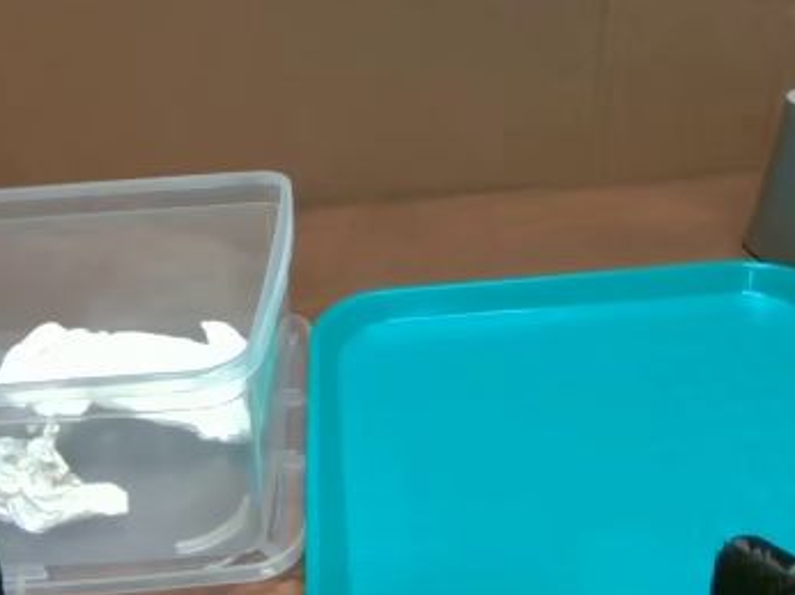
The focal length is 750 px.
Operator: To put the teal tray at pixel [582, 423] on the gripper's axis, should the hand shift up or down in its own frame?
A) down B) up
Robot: A
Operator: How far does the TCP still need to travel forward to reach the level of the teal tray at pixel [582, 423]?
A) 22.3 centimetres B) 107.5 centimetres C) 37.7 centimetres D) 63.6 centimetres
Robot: A
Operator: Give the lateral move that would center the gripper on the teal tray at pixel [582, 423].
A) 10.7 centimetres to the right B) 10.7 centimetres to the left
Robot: A
